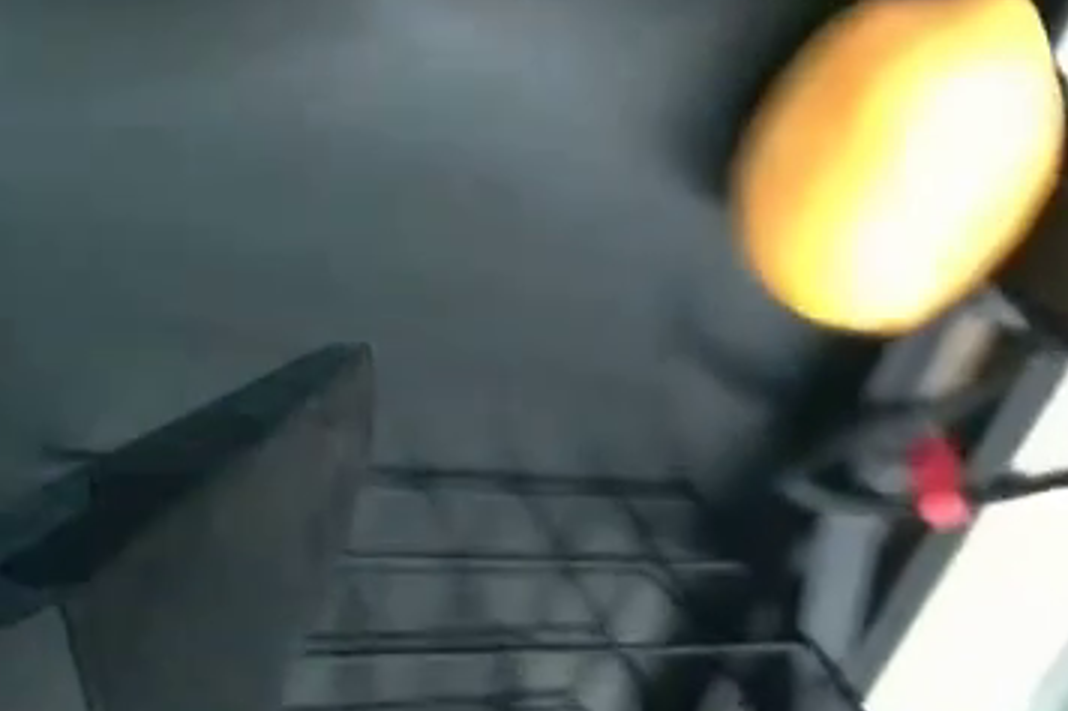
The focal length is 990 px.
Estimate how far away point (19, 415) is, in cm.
20.0
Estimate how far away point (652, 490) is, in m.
0.270
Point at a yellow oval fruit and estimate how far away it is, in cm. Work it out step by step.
Pixel: (895, 163)
Endpoints: (768, 288), (1038, 19)
Span in the image = sqrt((1038 - 768)^2 + (288 - 19)^2) = 381 px
Real span: about 7.6 cm
Depth = focal length * real span / span in the image = 990 * 7.6 / 381 = 19.7 cm
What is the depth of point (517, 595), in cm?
27.1
